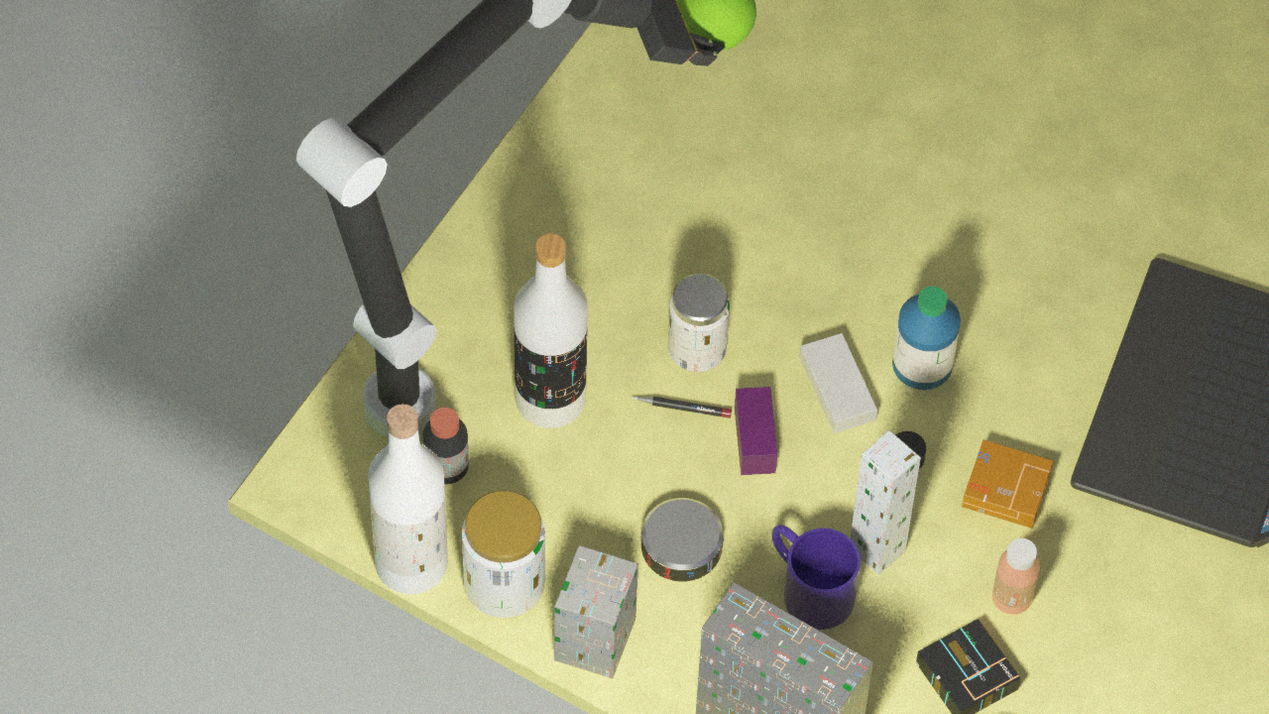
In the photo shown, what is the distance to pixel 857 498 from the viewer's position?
4.087 m

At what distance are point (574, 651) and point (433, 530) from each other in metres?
0.191

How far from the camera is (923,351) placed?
421.7 centimetres

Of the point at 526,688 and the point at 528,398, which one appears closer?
the point at 528,398

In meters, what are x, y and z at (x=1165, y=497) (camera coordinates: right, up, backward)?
(0.559, -0.148, -4.209)

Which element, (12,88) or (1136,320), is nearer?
(1136,320)

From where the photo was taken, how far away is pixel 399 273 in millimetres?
3999

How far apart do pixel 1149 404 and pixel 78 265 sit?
1549 millimetres

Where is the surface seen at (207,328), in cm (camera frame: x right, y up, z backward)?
(-54.5, 3.6, -510.0)

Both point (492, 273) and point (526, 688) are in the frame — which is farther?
point (526, 688)

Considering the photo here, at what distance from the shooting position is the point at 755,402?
422.5cm

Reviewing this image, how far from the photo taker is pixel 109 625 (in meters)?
4.880

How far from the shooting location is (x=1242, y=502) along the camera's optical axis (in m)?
4.207

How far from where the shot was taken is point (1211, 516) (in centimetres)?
419.8

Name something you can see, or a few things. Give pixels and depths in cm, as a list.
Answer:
- block (755, 430): 420.7 cm
- box (968, 669): 408.2 cm

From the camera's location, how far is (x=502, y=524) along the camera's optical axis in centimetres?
404.0

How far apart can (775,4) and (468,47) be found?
2.396ft

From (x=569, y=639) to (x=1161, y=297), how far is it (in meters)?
0.779
